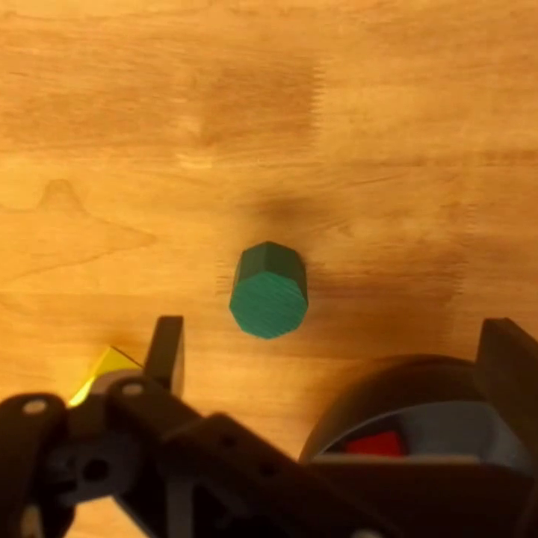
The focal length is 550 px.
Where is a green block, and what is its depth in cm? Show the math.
Location: (268, 297)
Opposite edges: (262, 337), (280, 245)
Size in the image = sqrt((280 - 262)**2 + (337 - 245)**2) = 94 px
Real size ~ 5.0 cm
Depth = focal length * real size / size in the image = 550 * 5.0 / 94 = 29.3 cm
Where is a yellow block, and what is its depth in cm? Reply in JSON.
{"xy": [108, 361], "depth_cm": 33.5}
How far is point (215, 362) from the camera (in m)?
0.34
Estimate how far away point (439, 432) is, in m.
0.34
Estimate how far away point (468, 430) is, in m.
0.34
